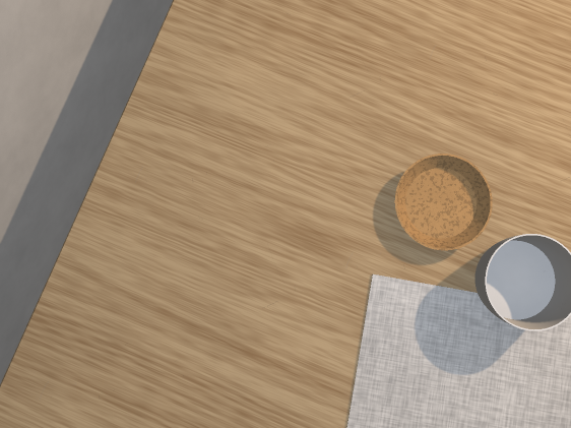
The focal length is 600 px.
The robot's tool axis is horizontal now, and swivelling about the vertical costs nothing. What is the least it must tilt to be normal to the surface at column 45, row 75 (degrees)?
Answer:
0
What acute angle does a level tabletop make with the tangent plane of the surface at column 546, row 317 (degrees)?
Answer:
85
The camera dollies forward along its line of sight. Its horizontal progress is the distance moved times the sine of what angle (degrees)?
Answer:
6
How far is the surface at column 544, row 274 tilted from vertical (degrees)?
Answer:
90
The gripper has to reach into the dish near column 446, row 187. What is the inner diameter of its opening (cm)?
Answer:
8
